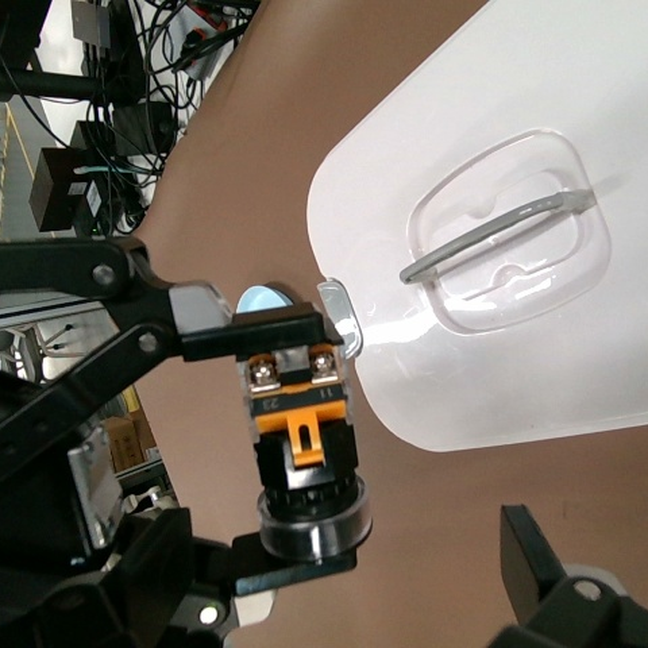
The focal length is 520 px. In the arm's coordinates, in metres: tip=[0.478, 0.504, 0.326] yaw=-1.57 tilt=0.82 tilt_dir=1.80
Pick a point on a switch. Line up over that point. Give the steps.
Switch: at (300, 432)
Where the gripper would land: (346, 516)
Error right in the image ≈ -0.005 m
Error up in the image ≈ 0.032 m
Image right, in the arm's axes = (cos(yaw), sin(yaw)) = (cos(-1.57), sin(-1.57)) = (0.001, -1.000)
Image up, in the arm's axes = (-sin(yaw), cos(yaw)) = (1.000, 0.001)
Move = error right * image right + error up * image up = -0.005 * (0.001, -1.000) + 0.032 * (1.000, 0.001) = (0.032, 0.005) m
Target = tip + move = (0.478, 0.504) + (0.032, 0.005) = (0.510, 0.509) m
Length of the move = sqrt(0.032^2 + 0.005^2) = 0.032 m
Already lined up (within 0.02 m)? 0.032 >= 0.02, so no
